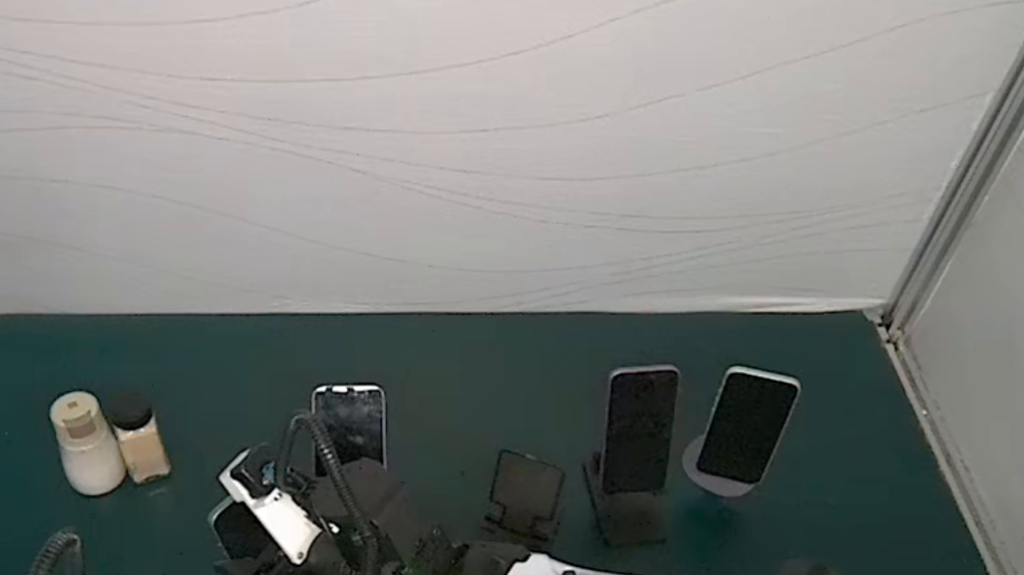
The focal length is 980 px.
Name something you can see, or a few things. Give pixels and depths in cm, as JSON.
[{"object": "phone with white frame", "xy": [748, 423], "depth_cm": 96.4}, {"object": "cream plastic bottle", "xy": [94, 466], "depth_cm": 105.3}, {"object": "phone with purple frame", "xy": [632, 391], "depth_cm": 97.4}, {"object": "small brown bottle", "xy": [138, 428], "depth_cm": 101.5}]
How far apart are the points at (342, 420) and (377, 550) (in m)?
0.317
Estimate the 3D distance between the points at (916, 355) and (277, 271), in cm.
83.8
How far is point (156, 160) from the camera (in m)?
1.087
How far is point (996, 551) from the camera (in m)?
1.089
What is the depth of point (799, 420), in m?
0.971
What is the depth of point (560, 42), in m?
0.974
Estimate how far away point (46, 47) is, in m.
0.981
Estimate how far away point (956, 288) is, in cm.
119.1
